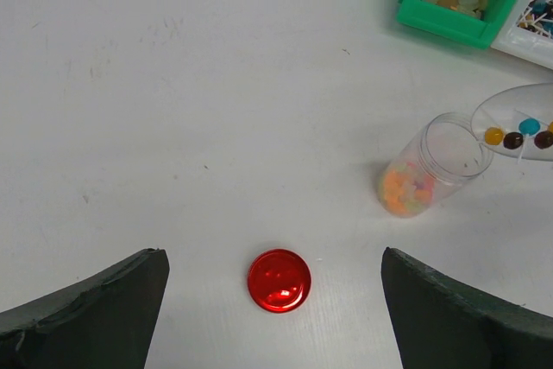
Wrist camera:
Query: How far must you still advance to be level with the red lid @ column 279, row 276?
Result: 11cm
